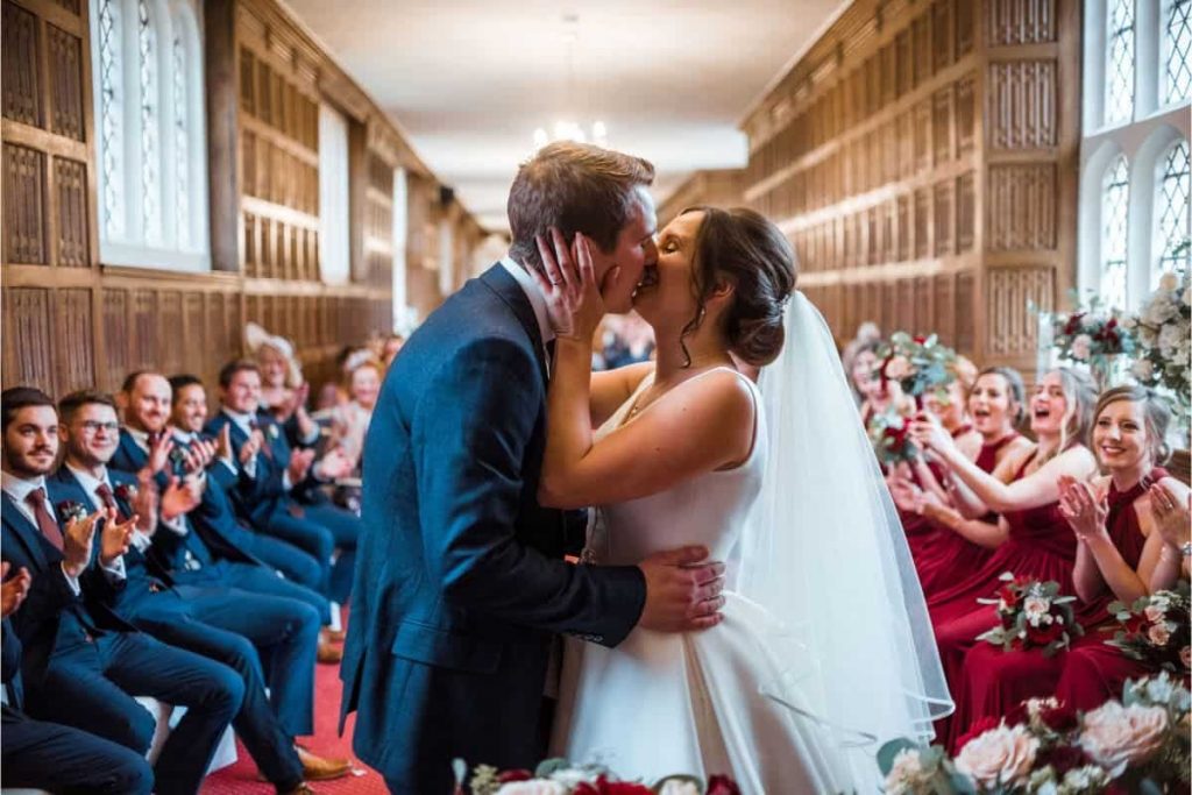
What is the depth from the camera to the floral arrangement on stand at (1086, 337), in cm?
428.9
